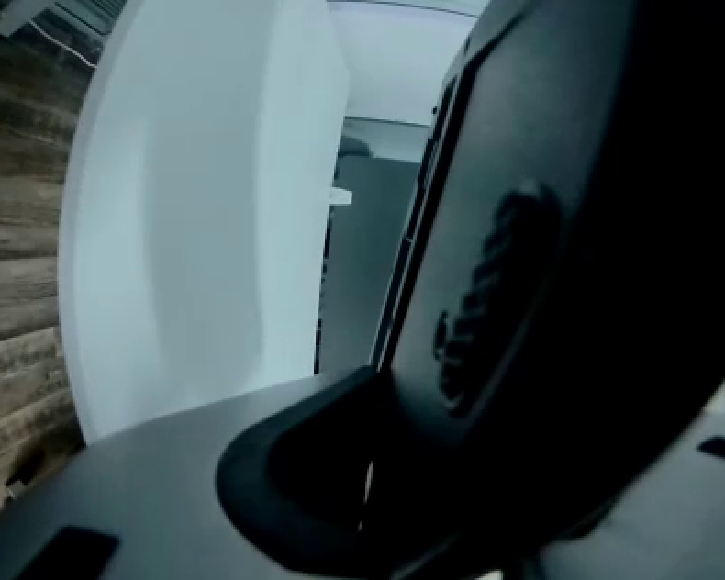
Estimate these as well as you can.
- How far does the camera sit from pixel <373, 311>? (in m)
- Approx. 0.732 m
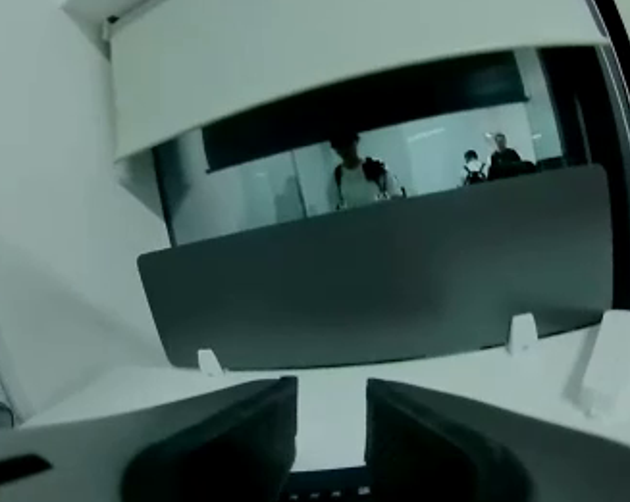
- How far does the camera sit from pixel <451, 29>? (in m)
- Approx. 0.473 m
